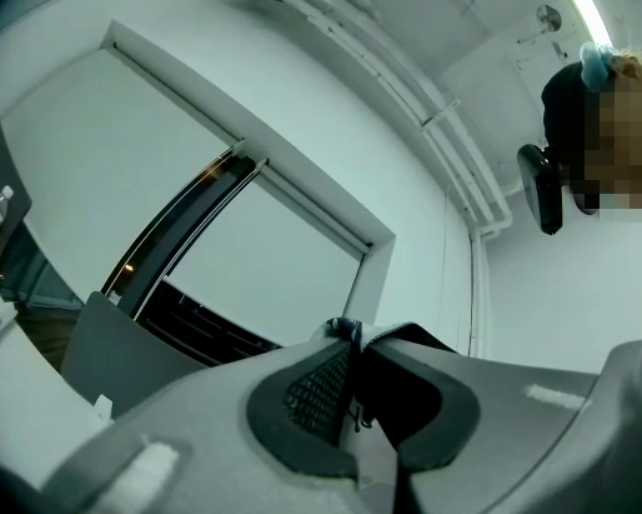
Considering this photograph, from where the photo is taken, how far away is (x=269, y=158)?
2.590 ft

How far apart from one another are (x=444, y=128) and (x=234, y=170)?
1.553 meters

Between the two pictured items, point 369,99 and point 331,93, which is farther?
point 369,99

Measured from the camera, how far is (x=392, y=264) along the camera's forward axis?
32.41 inches

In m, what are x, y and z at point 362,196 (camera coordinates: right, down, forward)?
(0.190, -0.280, 0.832)

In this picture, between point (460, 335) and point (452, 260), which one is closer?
point (460, 335)

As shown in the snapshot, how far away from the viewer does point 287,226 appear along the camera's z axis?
2.713 ft

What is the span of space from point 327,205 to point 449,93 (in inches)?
74.65

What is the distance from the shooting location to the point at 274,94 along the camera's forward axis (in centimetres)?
71.5

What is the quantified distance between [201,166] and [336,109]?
81.1 centimetres

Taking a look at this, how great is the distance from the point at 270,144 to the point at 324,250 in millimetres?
530

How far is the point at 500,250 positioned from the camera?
1469 mm

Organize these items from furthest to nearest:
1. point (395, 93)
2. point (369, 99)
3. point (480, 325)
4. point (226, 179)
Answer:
point (369, 99) > point (480, 325) > point (395, 93) > point (226, 179)

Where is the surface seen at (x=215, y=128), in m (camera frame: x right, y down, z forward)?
(-0.486, -0.555, 0.695)

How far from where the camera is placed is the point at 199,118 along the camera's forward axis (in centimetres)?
66.2

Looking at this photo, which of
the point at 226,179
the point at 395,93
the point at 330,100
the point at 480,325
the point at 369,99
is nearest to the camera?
the point at 226,179

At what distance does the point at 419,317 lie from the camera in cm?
84.3

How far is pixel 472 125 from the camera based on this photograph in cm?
138.1

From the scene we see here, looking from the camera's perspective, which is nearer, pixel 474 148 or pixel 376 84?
pixel 474 148

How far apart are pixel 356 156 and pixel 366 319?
795mm

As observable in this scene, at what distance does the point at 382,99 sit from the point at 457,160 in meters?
0.826

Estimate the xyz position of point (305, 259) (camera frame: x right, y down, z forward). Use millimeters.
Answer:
(-69, 11, 832)

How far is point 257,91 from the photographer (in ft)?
2.200
